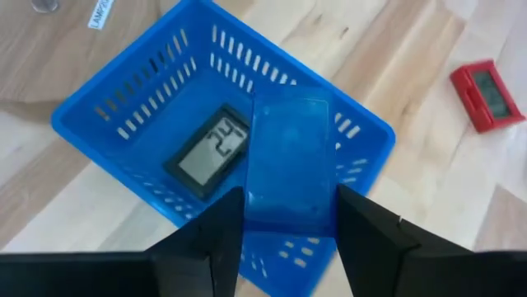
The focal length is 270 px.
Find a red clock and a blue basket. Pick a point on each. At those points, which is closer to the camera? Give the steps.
Red clock: pixel (491, 107), depth ≈ 23.3 cm
Blue basket: pixel (198, 65), depth ≈ 20.2 cm
Comparison: 20.2 < 23.3
Closer to the camera: blue basket
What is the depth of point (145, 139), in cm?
18.7
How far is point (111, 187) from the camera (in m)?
0.178
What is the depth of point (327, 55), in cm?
23.9
